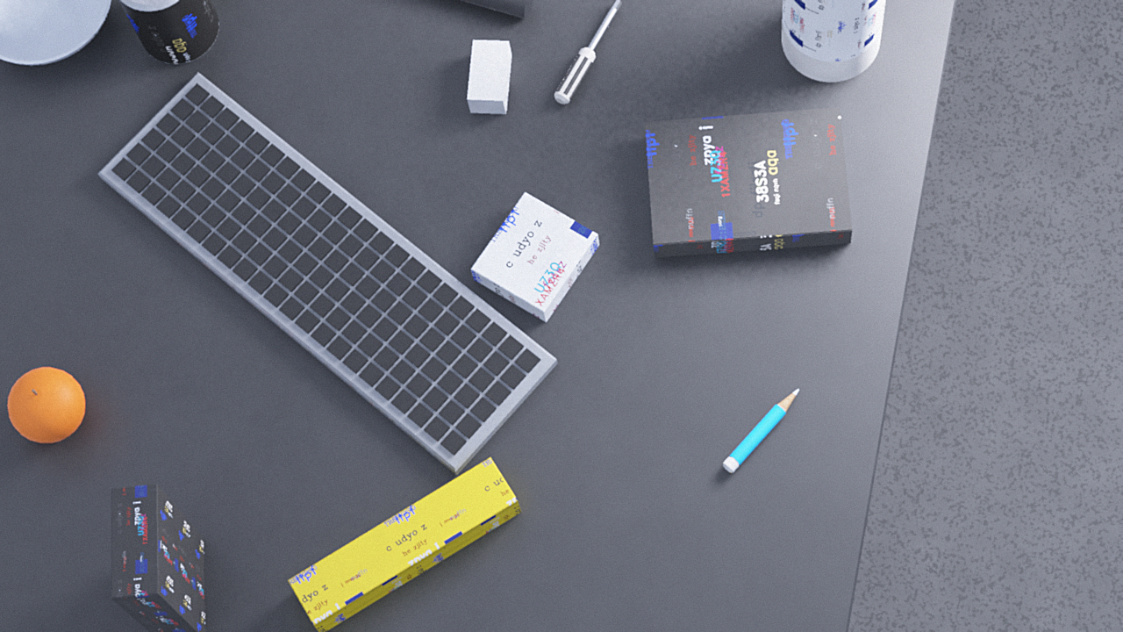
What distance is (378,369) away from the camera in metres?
1.920

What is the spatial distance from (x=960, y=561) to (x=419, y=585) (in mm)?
905

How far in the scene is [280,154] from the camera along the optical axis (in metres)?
1.998

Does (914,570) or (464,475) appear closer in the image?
(464,475)

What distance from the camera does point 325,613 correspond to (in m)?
1.828

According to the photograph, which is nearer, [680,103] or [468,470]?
[468,470]

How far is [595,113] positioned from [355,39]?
0.234 meters

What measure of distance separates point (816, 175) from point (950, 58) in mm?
910

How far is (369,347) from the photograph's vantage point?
192.8 centimetres

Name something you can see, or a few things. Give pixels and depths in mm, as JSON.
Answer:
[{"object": "screwdriver", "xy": [582, 61], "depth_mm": 2010}, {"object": "keyboard", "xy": [329, 272], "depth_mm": 1955}]

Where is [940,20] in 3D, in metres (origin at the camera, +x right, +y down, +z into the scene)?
(0.340, -0.265, 2.016)

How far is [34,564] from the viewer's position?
1.899 m

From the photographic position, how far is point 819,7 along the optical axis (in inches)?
74.01

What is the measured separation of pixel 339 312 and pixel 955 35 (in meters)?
1.151

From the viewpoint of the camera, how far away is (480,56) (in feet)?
6.584

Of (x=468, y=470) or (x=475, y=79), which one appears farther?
(x=475, y=79)

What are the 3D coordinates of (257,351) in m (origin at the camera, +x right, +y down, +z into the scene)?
(-0.264, 0.031, 1.952)

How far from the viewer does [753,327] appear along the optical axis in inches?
75.85
